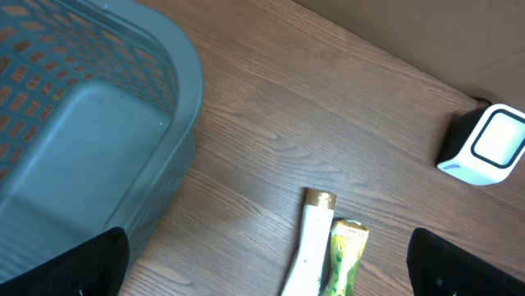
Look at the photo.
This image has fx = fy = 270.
offset to the blue-grey basket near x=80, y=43, gripper frame:
left 9 inches, up 2 inches, forward 10 inches
the pale green packet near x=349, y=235 separation from fingertips:
14 inches
